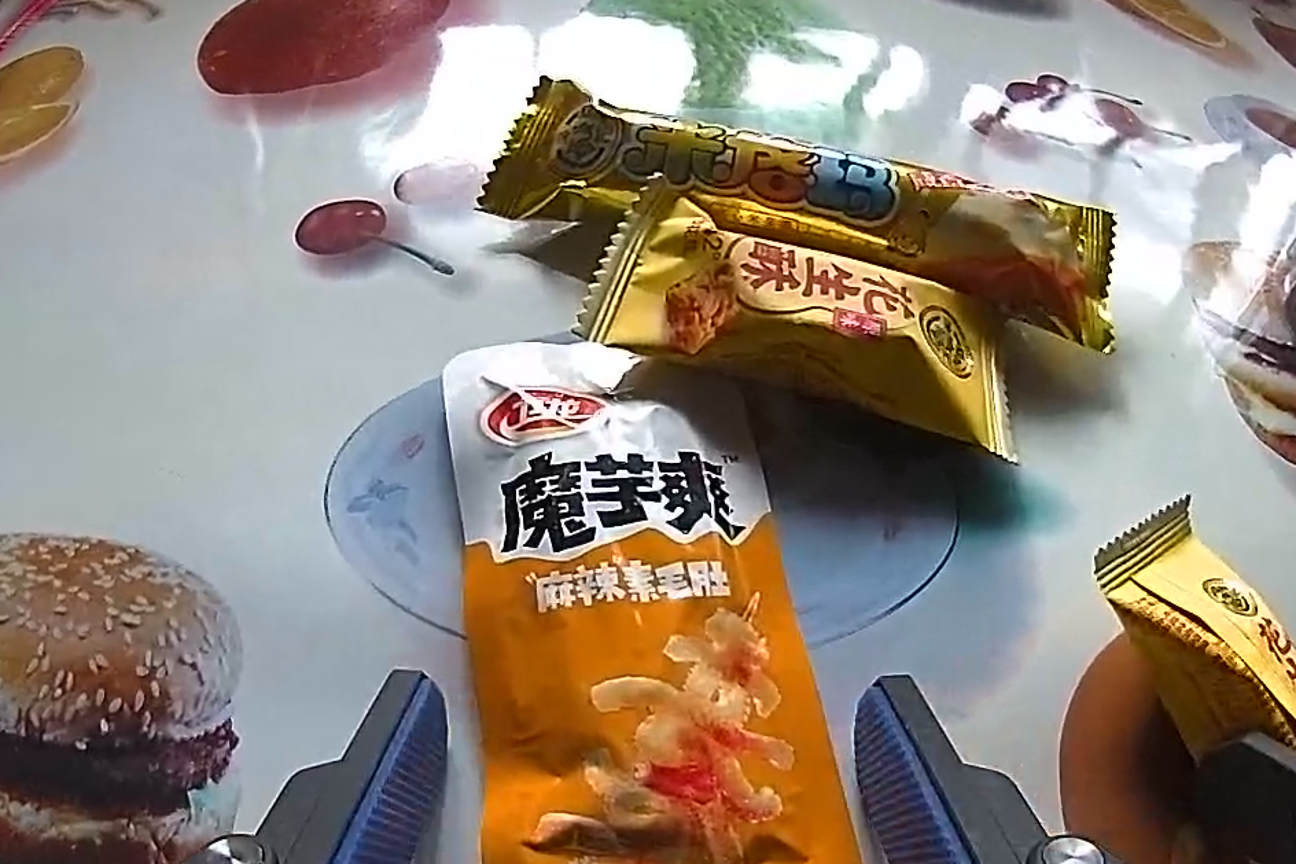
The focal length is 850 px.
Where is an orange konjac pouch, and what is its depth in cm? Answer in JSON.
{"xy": [650, 709], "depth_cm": 11.6}
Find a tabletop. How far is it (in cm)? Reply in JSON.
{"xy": [128, 323], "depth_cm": 16.0}
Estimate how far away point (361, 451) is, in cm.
14.6
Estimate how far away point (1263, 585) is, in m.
0.137
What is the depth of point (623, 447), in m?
0.139
